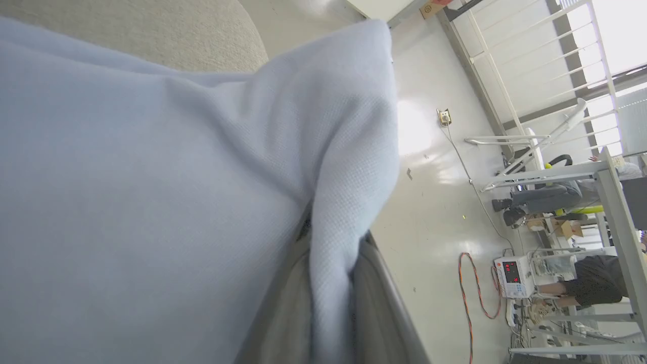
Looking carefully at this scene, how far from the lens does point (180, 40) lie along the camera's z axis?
0.20 meters

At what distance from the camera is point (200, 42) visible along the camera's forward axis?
0.21 metres

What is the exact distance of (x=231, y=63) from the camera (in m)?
0.23

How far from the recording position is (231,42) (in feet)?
0.79

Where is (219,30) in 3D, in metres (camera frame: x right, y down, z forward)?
(-0.099, -0.143, 0.234)

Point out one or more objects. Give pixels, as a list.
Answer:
- light blue garment [151,177]

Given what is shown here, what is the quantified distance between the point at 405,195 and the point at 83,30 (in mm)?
1151

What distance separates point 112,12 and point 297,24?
89.5 centimetres

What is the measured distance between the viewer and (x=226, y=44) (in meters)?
0.23

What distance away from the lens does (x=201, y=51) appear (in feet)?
0.69

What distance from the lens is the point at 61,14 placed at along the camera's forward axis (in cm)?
13.9

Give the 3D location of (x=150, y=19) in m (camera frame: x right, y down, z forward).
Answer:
(-0.130, -0.121, 0.182)

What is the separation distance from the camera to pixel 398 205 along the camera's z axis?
43.33 inches

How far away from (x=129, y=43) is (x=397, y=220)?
1045 millimetres
